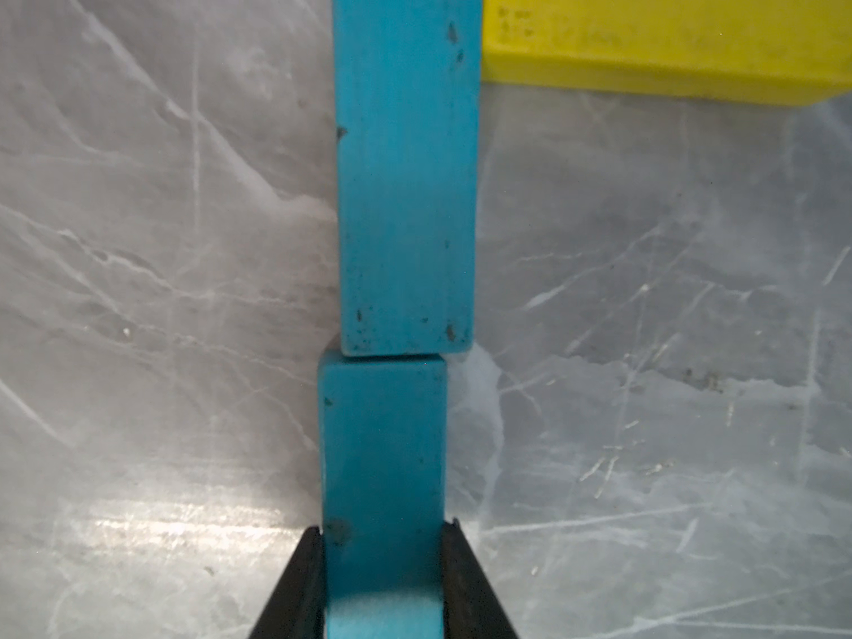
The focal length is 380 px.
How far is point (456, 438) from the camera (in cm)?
10.5
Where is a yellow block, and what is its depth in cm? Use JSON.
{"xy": [676, 46], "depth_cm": 8.0}
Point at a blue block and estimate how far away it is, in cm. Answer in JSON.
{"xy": [383, 459], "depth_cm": 8.6}
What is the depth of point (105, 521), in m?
0.100
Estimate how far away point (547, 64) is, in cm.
8.1
